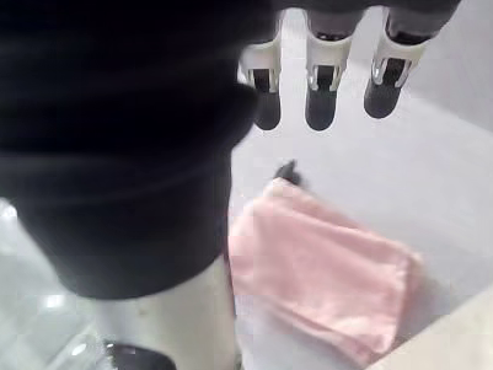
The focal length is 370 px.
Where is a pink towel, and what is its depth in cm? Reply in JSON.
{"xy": [343, 288], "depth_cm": 68.2}
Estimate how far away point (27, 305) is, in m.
0.581
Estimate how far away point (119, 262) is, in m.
0.062
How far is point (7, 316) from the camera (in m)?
0.565
